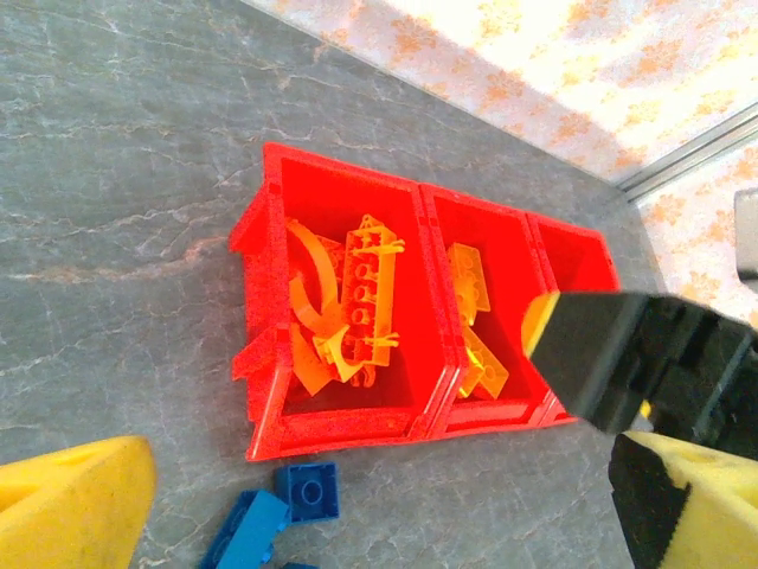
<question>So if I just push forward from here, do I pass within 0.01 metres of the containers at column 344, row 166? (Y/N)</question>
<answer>N</answer>
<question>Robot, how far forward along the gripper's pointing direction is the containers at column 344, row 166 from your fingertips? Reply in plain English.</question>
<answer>Approximately 0.244 metres.</answer>
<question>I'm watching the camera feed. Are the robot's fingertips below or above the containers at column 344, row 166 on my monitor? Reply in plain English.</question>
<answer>In the picture, the robot's fingertips are below the containers at column 344, row 166.</answer>
